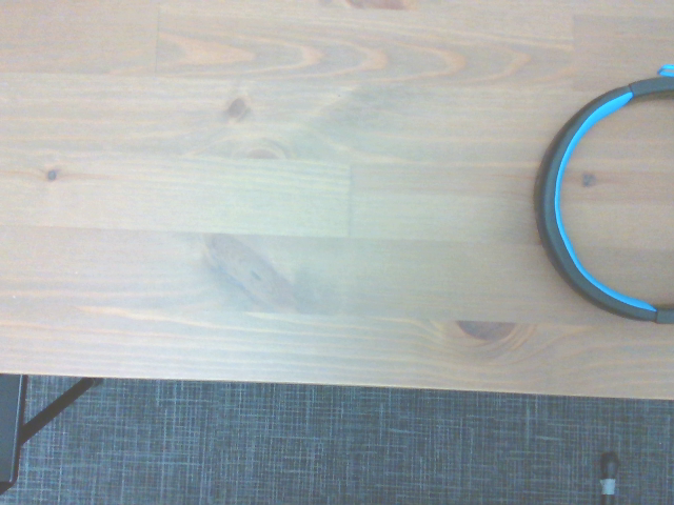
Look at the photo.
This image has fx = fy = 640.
the spot at pixel (240, 402) camera range	1.161 m
the curved headband at (548, 221) camera distance	0.365 m
3D distance between the spot at pixel (409, 309) and the curved headband at (548, 221)	0.094 m
depth to the spot at pixel (658, 78)	0.375 m
